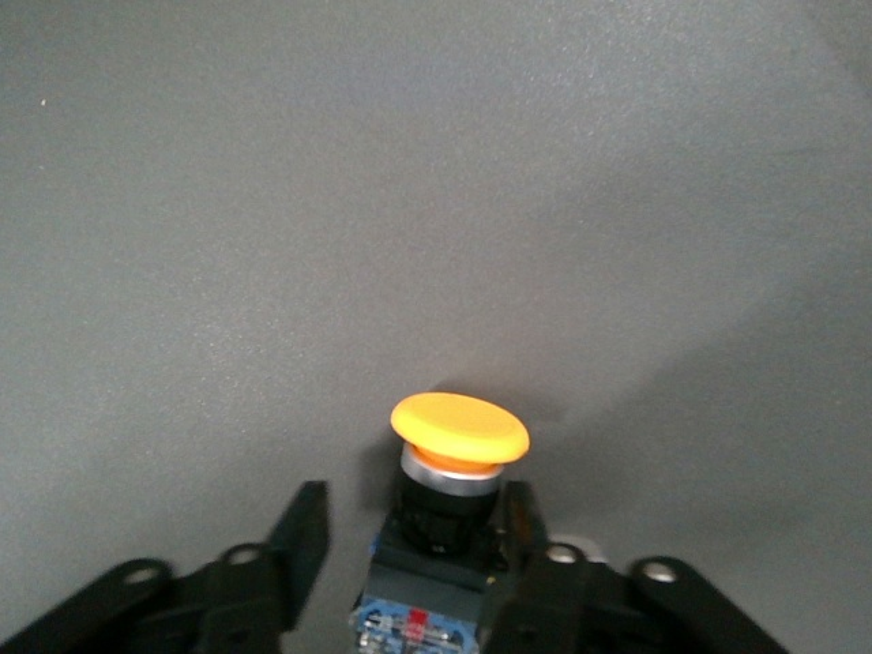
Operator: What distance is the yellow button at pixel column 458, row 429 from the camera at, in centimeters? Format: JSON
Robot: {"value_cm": 14.0}
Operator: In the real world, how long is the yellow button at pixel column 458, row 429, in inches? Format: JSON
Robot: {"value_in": 1.5}
